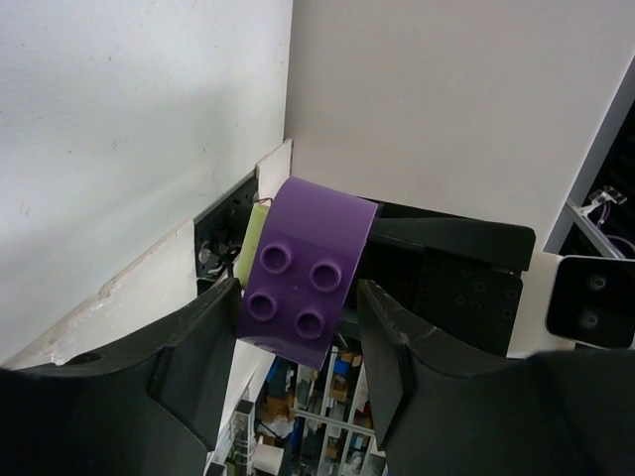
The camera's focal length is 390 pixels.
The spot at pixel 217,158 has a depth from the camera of 47.2 centimeters.
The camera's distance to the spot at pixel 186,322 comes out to 9.7 centimeters.
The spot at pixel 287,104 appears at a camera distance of 73.5 centimeters.
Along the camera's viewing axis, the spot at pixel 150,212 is 35.7 centimeters out.
